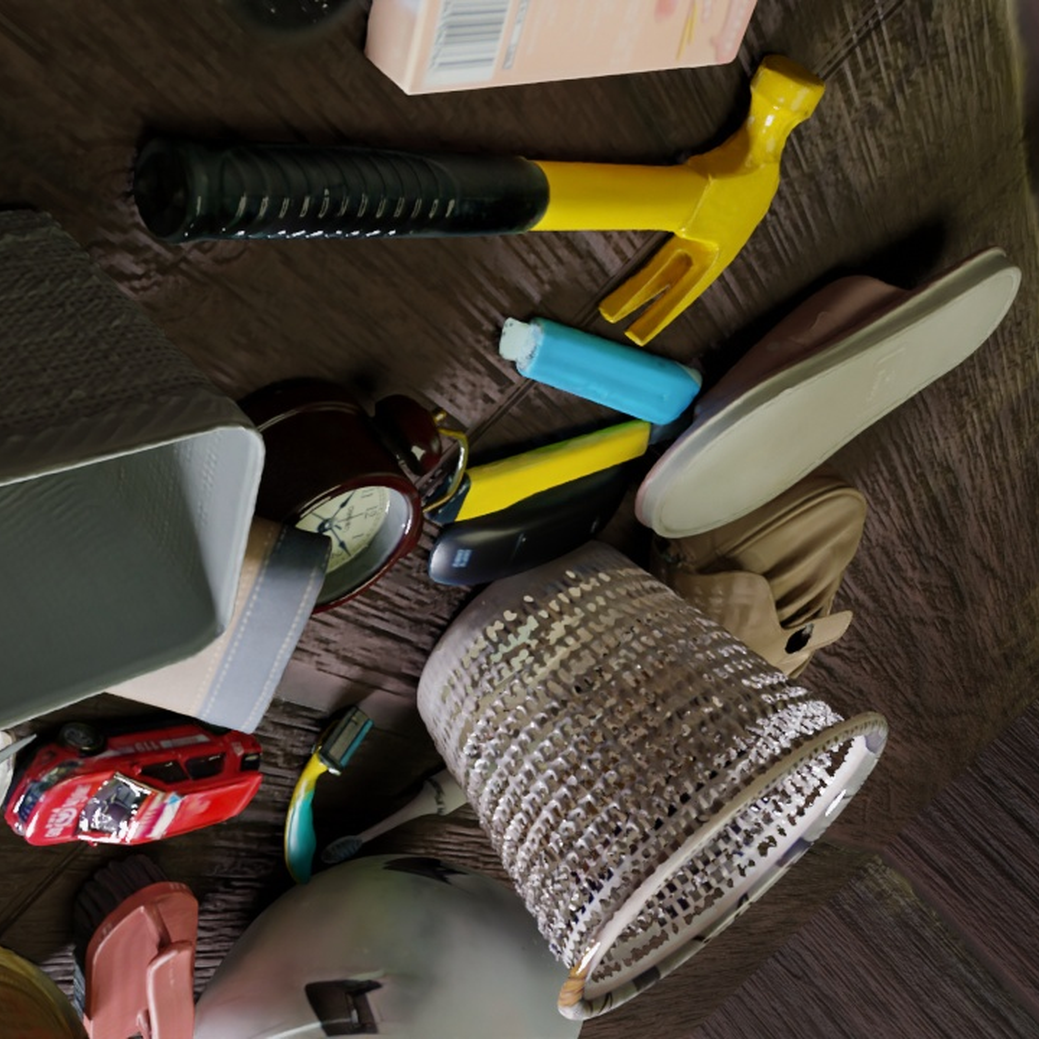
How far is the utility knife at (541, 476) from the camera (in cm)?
66.9
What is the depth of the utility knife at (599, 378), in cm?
62.6
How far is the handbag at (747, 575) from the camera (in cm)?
85.2
